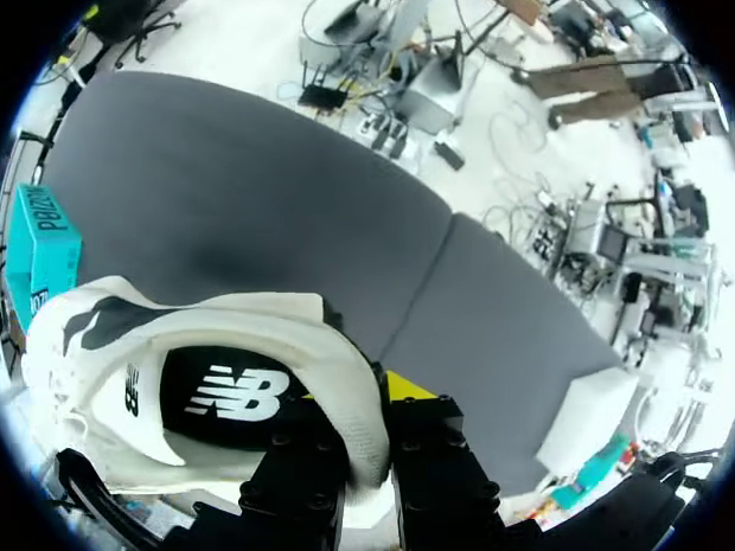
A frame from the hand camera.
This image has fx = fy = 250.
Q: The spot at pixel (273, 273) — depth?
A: Around 34.9 cm.
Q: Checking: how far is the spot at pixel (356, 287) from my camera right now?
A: It's 37.2 cm away.
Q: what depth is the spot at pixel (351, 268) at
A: 36.8 cm from the camera.
